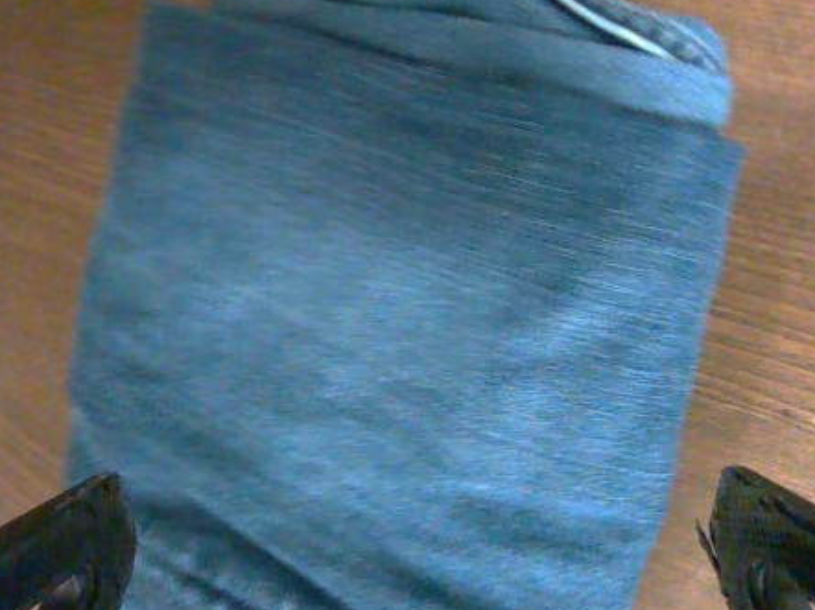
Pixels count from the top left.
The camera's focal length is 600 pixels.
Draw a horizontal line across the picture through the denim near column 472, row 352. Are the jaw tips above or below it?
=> below
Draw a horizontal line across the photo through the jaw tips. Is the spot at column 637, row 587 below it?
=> yes
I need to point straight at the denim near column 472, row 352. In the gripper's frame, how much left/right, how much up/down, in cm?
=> 1.4 centimeters right; 2.0 centimeters down
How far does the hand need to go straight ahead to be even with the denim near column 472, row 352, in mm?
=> ~78 millimeters
